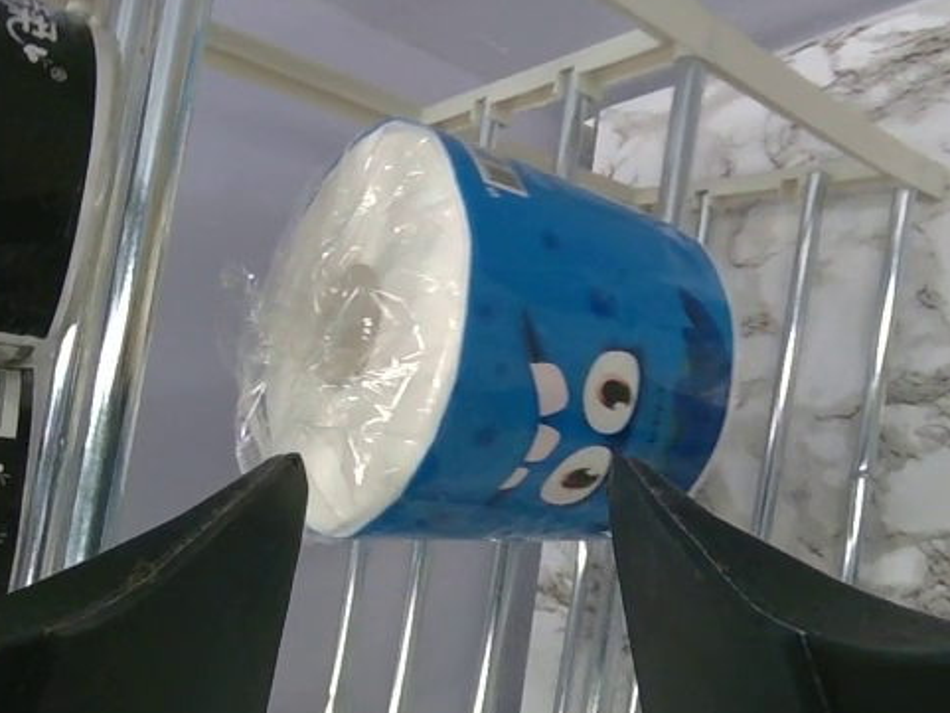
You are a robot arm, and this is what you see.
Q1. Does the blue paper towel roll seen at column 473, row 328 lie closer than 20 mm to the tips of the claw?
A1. No.

